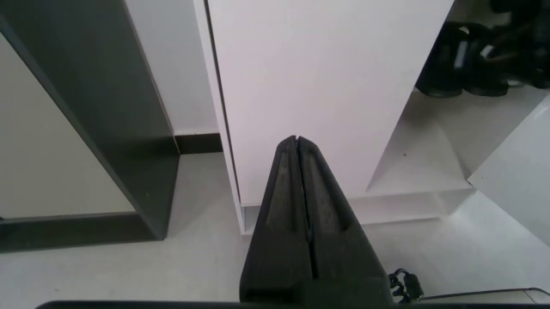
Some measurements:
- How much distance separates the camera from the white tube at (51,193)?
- There isn't a white tube in this view.
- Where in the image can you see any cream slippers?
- I can't see the cream slippers here.
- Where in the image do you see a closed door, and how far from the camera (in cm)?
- (326,69), 30.2 centimetres
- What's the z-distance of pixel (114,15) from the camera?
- It's 41.8 centimetres away.
